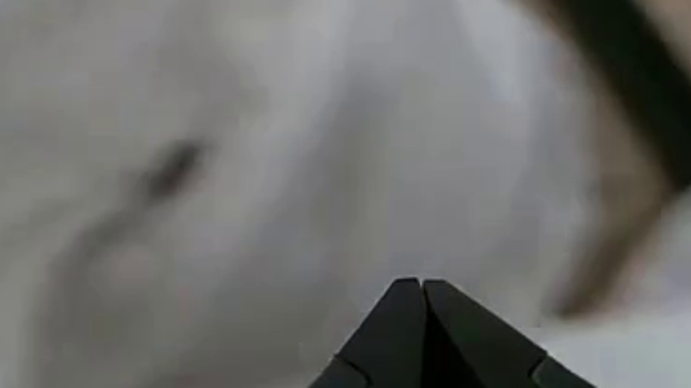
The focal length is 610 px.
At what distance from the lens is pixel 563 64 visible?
196 millimetres

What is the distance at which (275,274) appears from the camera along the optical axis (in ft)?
0.533

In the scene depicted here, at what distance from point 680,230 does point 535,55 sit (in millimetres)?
68

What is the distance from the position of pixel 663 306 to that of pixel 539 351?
0.108 meters

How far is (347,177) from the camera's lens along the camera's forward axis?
0.169 m

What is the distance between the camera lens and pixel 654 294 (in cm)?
16.7

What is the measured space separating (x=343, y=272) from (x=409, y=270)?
0.019 m

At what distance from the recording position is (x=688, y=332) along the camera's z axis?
0.503ft

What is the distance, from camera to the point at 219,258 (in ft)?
0.520

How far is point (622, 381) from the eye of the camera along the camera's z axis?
15.1cm

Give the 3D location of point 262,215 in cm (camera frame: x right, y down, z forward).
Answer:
(-2.1, 0.6, 15.9)

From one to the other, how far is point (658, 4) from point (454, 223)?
101 millimetres

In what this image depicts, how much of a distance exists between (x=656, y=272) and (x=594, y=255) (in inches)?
0.78

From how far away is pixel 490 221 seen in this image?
0.176 meters

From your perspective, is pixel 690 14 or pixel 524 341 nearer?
pixel 524 341

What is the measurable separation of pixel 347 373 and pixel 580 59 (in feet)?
0.553

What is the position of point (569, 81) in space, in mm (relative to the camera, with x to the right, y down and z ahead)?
(73, -36, 196)

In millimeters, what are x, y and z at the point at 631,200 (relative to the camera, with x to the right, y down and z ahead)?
(91, 2, 190)

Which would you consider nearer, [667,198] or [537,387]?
[537,387]

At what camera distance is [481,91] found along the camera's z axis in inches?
7.11
